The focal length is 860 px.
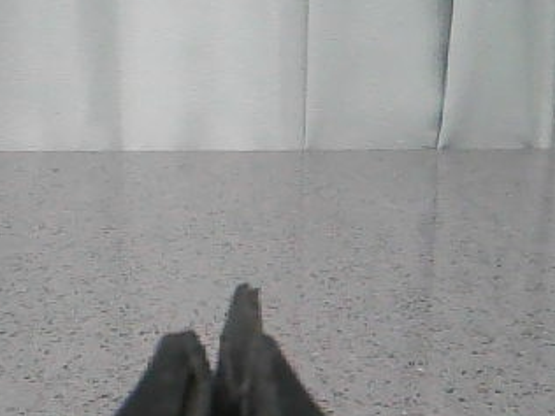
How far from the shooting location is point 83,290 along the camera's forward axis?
0.448m

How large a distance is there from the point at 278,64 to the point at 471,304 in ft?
1.119

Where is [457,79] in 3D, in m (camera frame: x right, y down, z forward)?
(0.150, -0.107, 0.730)

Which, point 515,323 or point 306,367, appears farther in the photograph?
point 515,323

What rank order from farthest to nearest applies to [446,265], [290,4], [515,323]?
[290,4]
[446,265]
[515,323]

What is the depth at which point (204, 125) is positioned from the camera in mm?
736

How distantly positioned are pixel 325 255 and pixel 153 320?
0.128 meters

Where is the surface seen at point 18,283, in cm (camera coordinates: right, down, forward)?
(-13.9, 4.0, 45.4)

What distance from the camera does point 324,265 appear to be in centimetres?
48.7

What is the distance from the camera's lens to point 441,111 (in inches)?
29.25

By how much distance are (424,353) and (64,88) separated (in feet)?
1.460

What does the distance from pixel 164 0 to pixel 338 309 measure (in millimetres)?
370

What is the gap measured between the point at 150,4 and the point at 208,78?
77mm

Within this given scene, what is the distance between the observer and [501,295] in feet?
1.478

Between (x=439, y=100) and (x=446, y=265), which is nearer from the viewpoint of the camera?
(x=446, y=265)

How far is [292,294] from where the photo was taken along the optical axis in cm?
44.8

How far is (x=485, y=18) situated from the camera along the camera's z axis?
71.4 cm

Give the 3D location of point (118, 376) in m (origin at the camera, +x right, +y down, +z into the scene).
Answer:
(-0.067, 0.071, 0.360)

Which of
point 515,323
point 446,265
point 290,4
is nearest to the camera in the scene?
point 515,323

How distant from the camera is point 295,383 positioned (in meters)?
0.105

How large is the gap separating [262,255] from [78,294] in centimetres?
11.3

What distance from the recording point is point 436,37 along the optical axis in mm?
720

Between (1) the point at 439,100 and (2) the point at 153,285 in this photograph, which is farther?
(1) the point at 439,100
